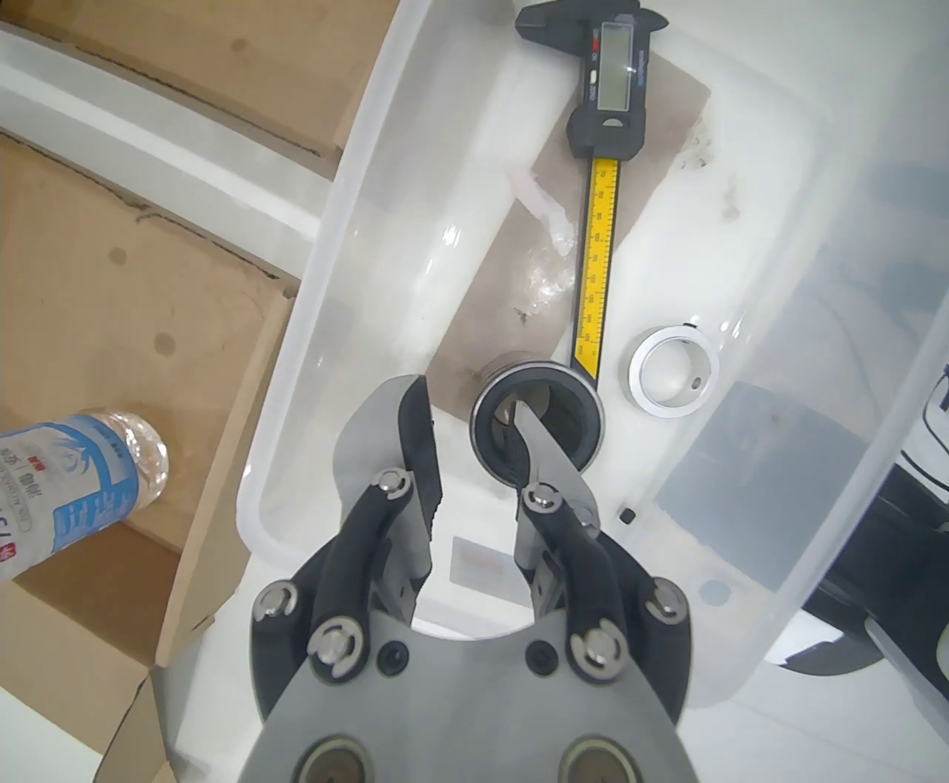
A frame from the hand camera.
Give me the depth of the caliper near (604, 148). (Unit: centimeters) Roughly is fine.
~16 cm

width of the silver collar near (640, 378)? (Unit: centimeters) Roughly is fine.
~5 cm

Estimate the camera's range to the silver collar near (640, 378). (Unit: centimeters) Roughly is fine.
~19 cm

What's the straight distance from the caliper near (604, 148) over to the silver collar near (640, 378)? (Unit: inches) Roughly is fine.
~4 in

